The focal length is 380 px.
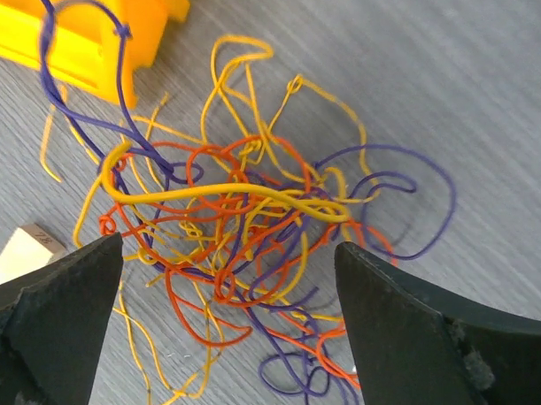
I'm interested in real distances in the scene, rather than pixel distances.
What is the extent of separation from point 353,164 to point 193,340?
0.129 meters

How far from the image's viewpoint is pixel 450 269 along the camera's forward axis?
0.203m

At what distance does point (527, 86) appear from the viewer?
19.6 centimetres

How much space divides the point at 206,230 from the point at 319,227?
59 mm

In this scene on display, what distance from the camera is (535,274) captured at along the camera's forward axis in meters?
0.202

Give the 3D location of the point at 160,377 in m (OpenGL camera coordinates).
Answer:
(-0.063, -0.099, -0.211)

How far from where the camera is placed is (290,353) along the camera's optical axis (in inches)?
8.19

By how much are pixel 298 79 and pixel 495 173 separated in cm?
10.8

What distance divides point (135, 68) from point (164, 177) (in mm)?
59

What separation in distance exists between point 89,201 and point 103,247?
0.302 feet

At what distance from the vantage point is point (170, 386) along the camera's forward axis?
21.1cm

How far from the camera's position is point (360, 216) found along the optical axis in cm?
20.2

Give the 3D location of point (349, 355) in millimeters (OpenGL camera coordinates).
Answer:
(41, -81, -207)

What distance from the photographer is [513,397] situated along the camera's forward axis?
0.204ft

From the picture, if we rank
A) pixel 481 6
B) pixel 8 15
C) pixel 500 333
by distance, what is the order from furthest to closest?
pixel 481 6 > pixel 8 15 > pixel 500 333

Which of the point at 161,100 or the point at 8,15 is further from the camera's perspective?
the point at 161,100

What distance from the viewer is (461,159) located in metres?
0.199

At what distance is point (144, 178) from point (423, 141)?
14.6 centimetres

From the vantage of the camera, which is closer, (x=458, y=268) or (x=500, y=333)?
(x=500, y=333)

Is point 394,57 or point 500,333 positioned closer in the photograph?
point 500,333

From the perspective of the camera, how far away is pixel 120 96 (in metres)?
0.160

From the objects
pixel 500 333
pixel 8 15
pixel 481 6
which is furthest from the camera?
pixel 481 6

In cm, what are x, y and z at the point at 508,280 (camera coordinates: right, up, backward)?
(11.9, -3.9, -20.3)
